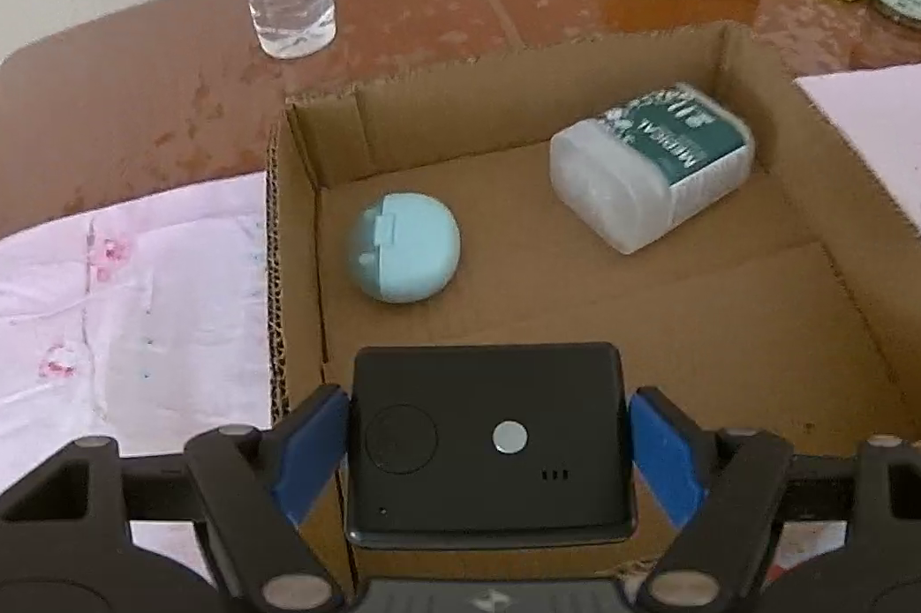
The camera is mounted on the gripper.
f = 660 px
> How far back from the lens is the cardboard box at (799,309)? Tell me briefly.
I'd estimate 280 mm.
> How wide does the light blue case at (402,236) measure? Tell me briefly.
Approximately 50 mm.
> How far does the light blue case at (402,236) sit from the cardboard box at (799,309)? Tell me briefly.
It comes to 185 mm.
